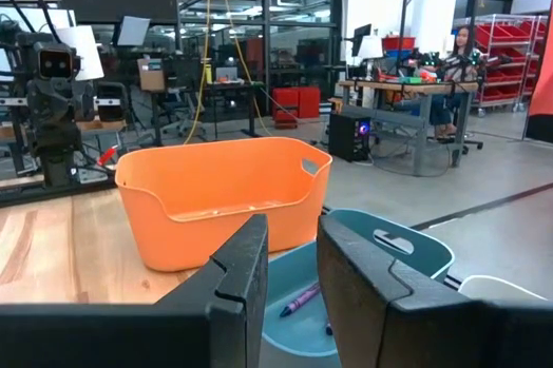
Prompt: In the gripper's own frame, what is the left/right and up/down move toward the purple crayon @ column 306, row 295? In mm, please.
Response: Right 29 millimetres, down 174 millimetres

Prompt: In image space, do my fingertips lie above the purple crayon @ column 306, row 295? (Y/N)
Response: Y

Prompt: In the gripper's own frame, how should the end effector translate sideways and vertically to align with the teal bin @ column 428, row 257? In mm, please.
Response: Right 141 millimetres, down 127 millimetres

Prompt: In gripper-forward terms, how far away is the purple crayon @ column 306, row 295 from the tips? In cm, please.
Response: 18.0 centimetres

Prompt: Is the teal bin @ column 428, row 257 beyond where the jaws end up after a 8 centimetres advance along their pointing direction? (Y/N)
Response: Y

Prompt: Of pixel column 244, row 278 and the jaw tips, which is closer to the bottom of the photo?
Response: Pixel column 244, row 278

